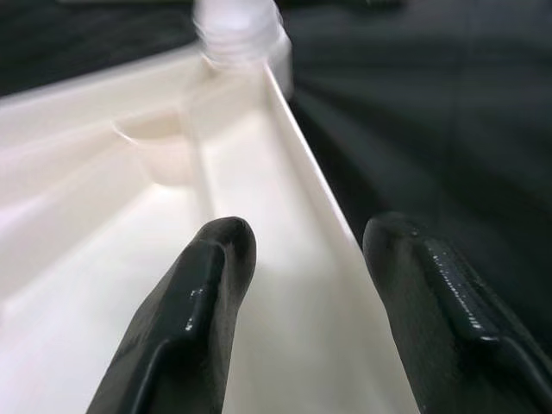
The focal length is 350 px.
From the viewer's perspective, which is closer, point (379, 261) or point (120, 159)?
point (379, 261)

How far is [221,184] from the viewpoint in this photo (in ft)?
0.628

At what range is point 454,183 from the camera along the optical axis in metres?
0.180

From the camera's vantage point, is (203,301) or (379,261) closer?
(203,301)

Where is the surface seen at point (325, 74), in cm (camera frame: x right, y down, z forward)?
(3.4, -9.7, 26.1)

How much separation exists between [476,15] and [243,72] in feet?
0.673

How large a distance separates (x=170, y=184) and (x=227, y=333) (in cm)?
15.0

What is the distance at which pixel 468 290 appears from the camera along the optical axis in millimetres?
62

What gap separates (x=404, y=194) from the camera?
0.176 m

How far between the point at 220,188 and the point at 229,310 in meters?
0.120

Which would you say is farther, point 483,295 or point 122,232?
point 122,232

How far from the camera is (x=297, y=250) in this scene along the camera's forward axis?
0.488ft

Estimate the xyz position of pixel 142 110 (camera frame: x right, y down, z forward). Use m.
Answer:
(-0.081, -0.056, 0.207)

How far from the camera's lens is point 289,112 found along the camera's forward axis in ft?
0.602

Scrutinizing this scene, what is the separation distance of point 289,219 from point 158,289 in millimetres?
104

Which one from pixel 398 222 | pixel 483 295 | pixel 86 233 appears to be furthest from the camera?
pixel 86 233

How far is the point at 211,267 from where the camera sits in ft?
0.225

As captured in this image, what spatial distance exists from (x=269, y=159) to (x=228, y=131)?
0.117 ft

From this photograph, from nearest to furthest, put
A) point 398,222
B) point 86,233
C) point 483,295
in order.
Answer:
point 483,295
point 398,222
point 86,233

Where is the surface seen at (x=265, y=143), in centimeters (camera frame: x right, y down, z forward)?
(-0.8, -3.7, 20.9)

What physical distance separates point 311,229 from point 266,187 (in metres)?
0.041

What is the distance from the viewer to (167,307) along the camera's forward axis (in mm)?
60

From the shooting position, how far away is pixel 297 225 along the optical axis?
0.161 m
